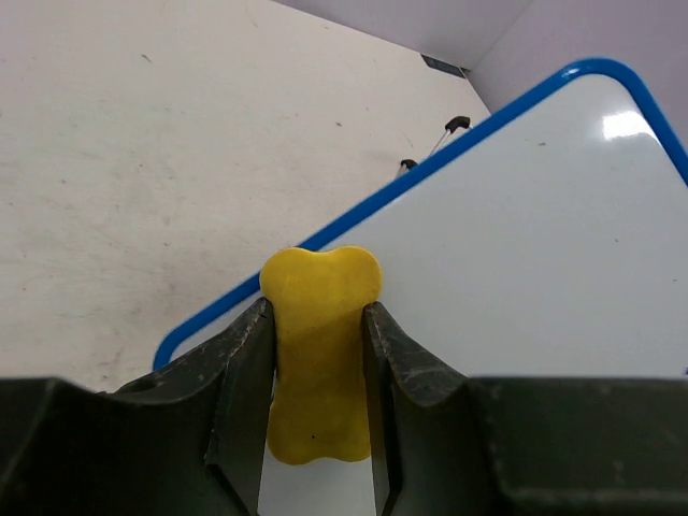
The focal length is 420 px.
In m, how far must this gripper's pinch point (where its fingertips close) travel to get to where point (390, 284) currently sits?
0.026

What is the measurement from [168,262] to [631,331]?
0.264 m

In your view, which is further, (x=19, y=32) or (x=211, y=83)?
(x=211, y=83)

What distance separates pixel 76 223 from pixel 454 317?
0.811 feet

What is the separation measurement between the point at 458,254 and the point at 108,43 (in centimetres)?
37.6

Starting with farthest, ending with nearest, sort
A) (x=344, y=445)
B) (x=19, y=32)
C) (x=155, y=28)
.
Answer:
1. (x=155, y=28)
2. (x=19, y=32)
3. (x=344, y=445)

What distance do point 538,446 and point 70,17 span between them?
0.464m

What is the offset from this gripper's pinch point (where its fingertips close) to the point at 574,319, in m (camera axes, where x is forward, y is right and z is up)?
(0.002, 0.091, -0.004)

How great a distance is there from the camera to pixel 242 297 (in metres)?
0.152

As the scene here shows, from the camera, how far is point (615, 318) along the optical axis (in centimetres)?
15.1

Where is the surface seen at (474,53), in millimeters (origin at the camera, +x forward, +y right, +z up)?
(793, 263, 396)

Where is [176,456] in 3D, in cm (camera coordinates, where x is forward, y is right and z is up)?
(6.0, -2.3, -2.8)

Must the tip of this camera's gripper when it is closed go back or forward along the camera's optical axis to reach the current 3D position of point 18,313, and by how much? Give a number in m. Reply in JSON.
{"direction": "forward", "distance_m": 0.081}

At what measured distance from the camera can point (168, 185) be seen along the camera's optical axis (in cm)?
32.3

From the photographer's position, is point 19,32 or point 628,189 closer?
point 628,189

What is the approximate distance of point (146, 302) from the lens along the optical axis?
269mm

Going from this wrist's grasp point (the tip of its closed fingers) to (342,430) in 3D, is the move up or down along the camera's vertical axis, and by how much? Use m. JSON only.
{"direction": "down", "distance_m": 0.039}

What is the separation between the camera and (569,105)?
146 mm

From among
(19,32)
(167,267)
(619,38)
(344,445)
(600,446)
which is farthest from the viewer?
(619,38)

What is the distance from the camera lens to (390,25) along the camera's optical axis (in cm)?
66.5

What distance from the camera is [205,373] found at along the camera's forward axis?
83 mm

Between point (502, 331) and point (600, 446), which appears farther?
point (502, 331)

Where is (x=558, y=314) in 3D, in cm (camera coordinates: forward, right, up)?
(15.1, 8.0, -1.9)

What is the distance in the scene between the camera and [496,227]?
14.9cm

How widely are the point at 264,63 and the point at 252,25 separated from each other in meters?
0.070

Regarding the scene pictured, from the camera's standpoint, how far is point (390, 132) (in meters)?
0.536

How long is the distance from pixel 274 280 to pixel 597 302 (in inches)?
4.53
